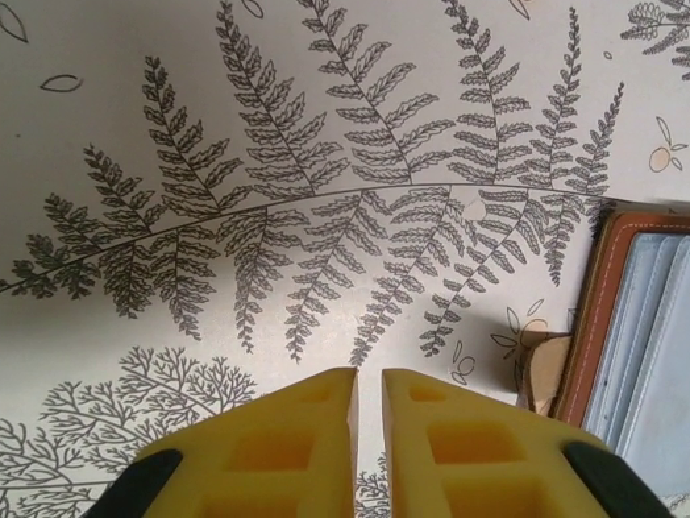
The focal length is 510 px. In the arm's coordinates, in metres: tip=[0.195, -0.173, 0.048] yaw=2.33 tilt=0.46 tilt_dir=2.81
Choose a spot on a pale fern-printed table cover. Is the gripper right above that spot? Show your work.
Pale fern-printed table cover: pixel (273, 135)
Where the gripper would land: (312, 309)
Gap right in the picture ~ -0.007 m
Gap up in the picture ~ 0.043 m
Picture right, in the arm's axes = (cos(yaw), sin(yaw)) = (cos(2.33), sin(2.33)) = (-0.688, 0.725)
Picture up, in the arm's axes = (-sin(yaw), cos(yaw)) = (-0.725, -0.688)
Move = gap right * picture right + gap up * picture up = -0.007 * (-0.688, 0.725) + 0.043 * (-0.725, -0.688) = (-0.026, -0.035) m
Goal = tip + move = (0.195, -0.173) + (-0.026, -0.035) = (0.169, -0.208) m
Distance to move = sqrt((-0.026)**2 + (-0.035)**2) = 0.044 m
Lined up (within 0.02 m)? 0.044 >= 0.02, so no
